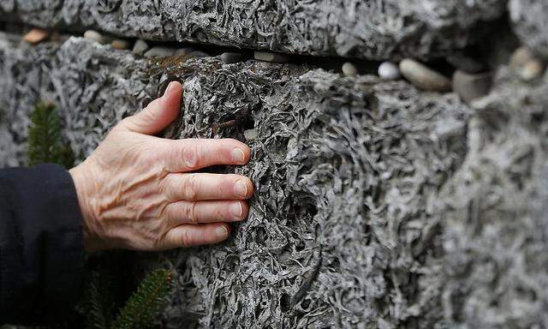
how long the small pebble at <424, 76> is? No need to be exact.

5 centimetres.

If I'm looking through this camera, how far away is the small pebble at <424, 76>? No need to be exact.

95 centimetres.

